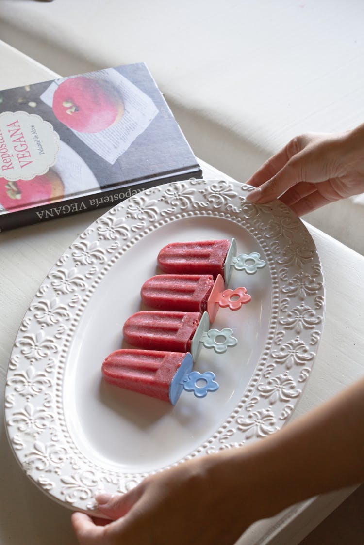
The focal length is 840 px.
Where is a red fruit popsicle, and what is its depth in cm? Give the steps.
Location: (176, 332)
Endpoints: (124, 327), (236, 339)
Apparent size = sqrt((236 - 124)^2 + (339 - 327)^2) = 113 px
Actual size ≈ 10.7 cm
Depth = focal length * actual size / apparent size = 840 * 10.7 / 113 = 79.5 cm
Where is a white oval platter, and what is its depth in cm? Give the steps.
Location: (95, 313)
Endpoints: (19, 460), (300, 223)
Apparent size = sqrt((300 - 19)^2 + (460 - 223)^2) = 368 px
Actual size ≈ 34.9 cm
Depth = focal length * actual size / apparent size = 840 * 34.9 / 368 = 79.7 cm
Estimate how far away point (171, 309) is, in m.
0.828
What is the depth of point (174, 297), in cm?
82.1
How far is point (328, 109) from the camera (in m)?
1.146
